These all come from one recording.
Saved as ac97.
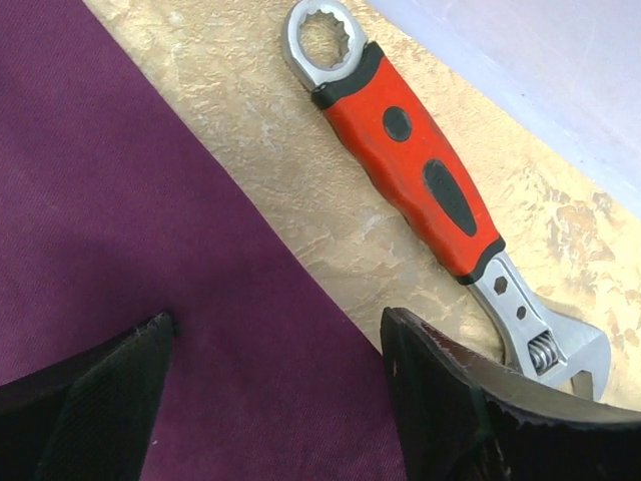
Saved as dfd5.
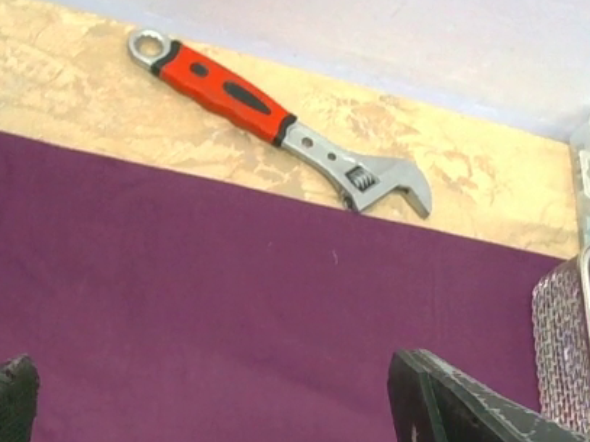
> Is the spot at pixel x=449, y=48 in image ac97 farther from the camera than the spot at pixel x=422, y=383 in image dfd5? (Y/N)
Y
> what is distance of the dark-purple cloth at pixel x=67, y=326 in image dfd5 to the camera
0.364 metres
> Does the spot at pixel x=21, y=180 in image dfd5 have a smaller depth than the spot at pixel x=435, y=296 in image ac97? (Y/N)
N
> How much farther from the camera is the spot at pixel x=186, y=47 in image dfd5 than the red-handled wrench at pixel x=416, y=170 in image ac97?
0.291 metres
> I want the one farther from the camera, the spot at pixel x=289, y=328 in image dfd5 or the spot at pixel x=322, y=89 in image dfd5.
the spot at pixel x=322, y=89 in image dfd5
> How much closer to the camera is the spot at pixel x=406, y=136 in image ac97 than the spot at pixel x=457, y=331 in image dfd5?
0.276 metres
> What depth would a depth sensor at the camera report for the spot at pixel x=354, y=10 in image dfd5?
0.473 metres
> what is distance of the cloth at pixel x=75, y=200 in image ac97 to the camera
0.135 metres
